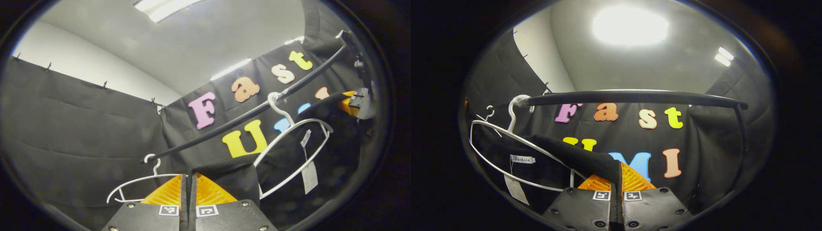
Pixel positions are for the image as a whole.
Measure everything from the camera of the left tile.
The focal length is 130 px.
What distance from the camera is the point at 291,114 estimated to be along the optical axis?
2.454 ft

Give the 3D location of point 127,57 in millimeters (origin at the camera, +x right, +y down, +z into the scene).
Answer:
(-1357, -1188, 1729)

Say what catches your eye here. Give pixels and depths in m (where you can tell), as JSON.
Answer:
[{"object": "black garment", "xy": [290, 155]}, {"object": "white hanger", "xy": [293, 124]}, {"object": "black rail", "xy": [236, 121], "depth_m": 0.328}]

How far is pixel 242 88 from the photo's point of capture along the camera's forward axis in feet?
3.463

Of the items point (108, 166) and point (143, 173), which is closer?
point (108, 166)

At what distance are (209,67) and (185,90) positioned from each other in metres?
0.907

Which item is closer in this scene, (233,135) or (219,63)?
(233,135)

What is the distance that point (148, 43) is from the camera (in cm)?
162.9

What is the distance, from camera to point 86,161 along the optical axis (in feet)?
1.441

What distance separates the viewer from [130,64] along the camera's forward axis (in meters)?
1.820

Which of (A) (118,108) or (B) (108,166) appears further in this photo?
(A) (118,108)

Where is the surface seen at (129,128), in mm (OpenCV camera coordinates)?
(-633, 130, 923)

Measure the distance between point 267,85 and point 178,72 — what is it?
198.5 cm

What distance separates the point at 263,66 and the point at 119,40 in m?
2.113

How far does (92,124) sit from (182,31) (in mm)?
1914

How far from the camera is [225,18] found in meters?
1.419

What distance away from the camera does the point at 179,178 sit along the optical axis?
12.1cm

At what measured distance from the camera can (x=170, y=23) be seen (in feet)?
4.536
